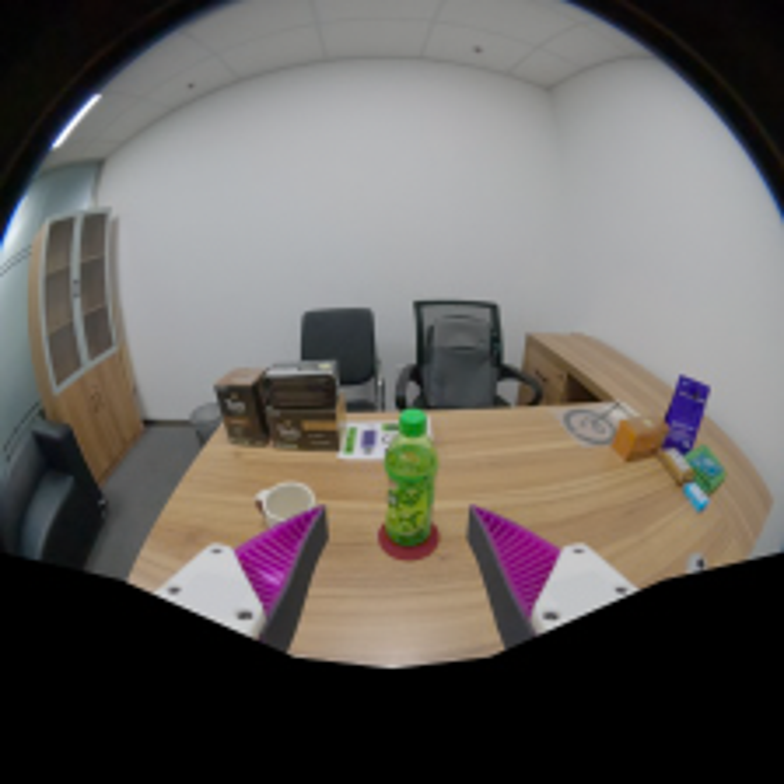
<question>I'd like to know the width of the green bottle near x=411, y=484. Use a full sentence.</question>
<answer>A grasp on the green bottle near x=411, y=484 requires a jaw opening of about 5.2 cm.</answer>
<question>Not the pixel distance, the real one: how far is the wooden table near x=211, y=509 from the green bottle near x=411, y=484? Use a full sentence.</question>
<answer>distance from the wooden table near x=211, y=509 to the green bottle near x=411, y=484 is roughly 36.5 cm</answer>
<question>I want the one farther from the camera, the wooden table near x=211, y=509 or the green bottle near x=411, y=484. Use a full sentence.</question>
<answer>Of the wooden table near x=211, y=509 and the green bottle near x=411, y=484, the one farther from the camera is the wooden table.</answer>
<question>What depth does the camera see the dark red coaster near x=411, y=554 at? Use a full sentence.</question>
<answer>From the viewpoint of this photo, the dark red coaster near x=411, y=554 is 37.8 cm away.</answer>
